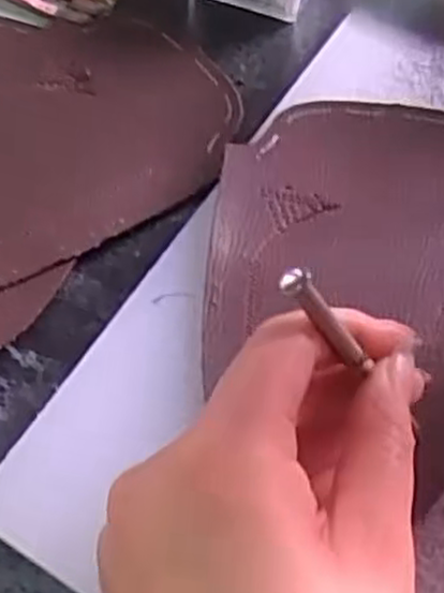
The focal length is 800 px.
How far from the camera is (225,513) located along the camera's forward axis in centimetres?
16.2

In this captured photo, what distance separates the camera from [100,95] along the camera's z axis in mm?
334

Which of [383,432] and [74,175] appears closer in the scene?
[383,432]

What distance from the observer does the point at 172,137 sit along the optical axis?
1.067 ft

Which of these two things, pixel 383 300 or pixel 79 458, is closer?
pixel 79 458

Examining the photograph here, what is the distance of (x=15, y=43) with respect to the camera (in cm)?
34.4

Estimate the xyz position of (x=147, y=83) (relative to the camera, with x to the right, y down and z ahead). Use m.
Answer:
(-0.031, -0.089, 0.336)

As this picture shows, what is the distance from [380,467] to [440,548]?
58mm

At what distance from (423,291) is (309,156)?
0.066 meters

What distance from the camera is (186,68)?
1.117 ft

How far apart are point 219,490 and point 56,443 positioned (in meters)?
0.091

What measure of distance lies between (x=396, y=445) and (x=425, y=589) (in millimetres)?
57

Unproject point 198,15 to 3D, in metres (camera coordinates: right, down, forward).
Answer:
(-0.011, -0.130, 0.371)

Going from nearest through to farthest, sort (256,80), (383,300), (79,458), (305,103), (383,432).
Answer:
(383,432) → (79,458) → (383,300) → (305,103) → (256,80)

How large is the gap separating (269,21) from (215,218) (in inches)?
5.48

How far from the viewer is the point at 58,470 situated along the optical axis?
0.778ft

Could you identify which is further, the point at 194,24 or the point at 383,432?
the point at 194,24

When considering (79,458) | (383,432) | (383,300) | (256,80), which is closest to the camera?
(383,432)

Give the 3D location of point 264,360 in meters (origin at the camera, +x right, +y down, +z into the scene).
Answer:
(0.010, 0.015, 0.188)

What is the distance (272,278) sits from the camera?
0.269 meters

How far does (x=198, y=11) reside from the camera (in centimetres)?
37.3

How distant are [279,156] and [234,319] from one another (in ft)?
0.228

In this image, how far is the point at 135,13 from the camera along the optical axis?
0.357 m
